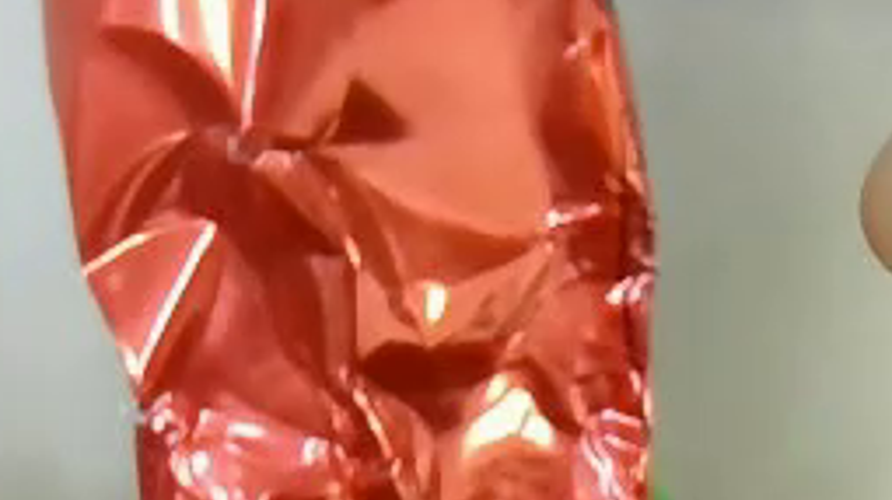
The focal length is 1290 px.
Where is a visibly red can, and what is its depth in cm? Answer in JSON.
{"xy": [351, 138], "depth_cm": 9.7}
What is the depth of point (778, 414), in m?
0.157
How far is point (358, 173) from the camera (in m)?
0.098
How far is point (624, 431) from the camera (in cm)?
10.2
